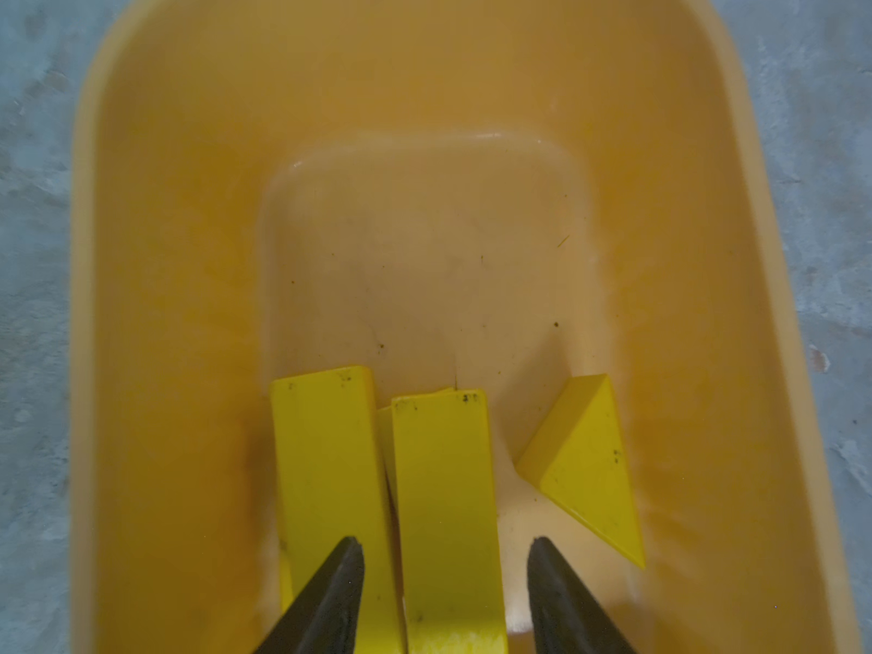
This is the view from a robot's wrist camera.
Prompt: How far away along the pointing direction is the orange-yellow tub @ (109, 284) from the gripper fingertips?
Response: 2.0 centimetres

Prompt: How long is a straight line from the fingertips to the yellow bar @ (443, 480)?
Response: 1.6 centimetres

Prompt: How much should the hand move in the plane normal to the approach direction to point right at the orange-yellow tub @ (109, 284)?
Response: left: 7.9 centimetres; up: 6.1 centimetres

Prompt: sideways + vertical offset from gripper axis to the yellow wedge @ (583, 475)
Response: right: 4.2 centimetres; up: 0.2 centimetres

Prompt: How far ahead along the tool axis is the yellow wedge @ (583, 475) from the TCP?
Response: 2.2 centimetres

